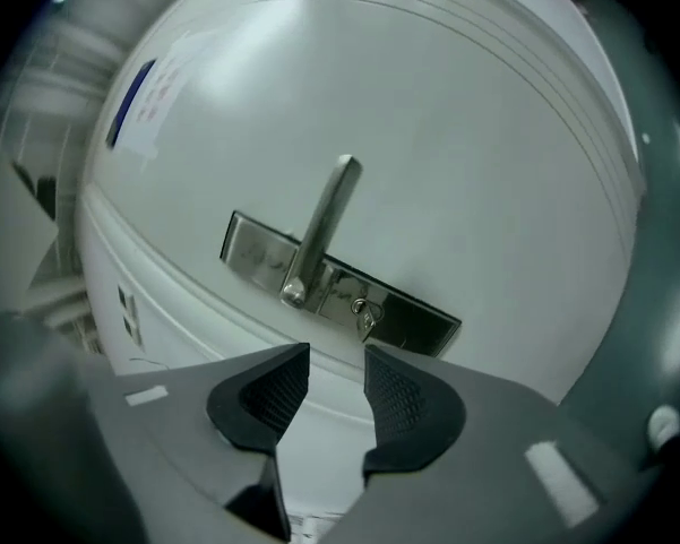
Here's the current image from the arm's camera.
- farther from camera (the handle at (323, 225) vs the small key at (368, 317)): small key
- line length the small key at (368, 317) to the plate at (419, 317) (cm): 6.3
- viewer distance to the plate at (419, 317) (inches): 7.6
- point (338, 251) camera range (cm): 18.9
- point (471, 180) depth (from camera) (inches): 6.1
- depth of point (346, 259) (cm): 19.1
